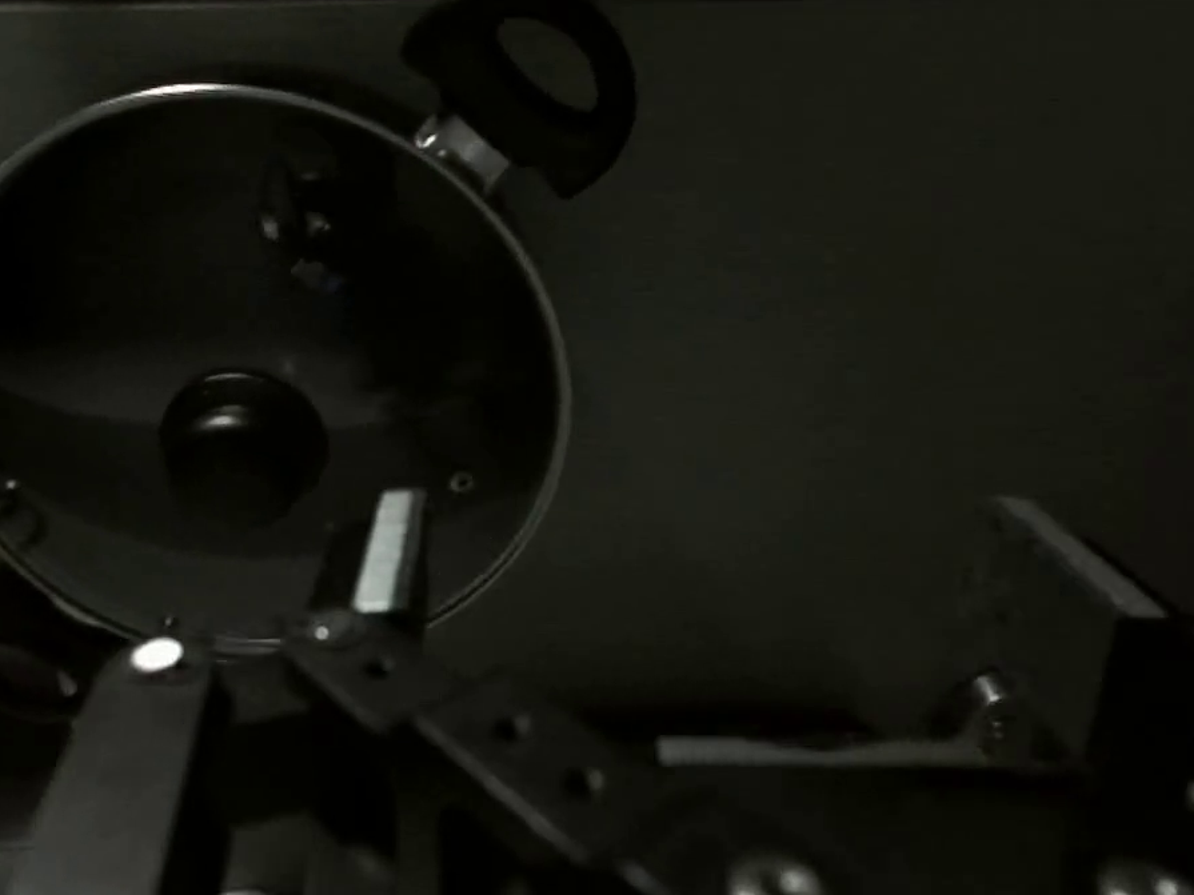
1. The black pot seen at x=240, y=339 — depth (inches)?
18.6
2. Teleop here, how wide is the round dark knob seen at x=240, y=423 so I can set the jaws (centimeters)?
5.5
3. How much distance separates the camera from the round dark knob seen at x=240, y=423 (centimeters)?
33.8
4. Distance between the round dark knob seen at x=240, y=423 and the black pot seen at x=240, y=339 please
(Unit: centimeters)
14.6
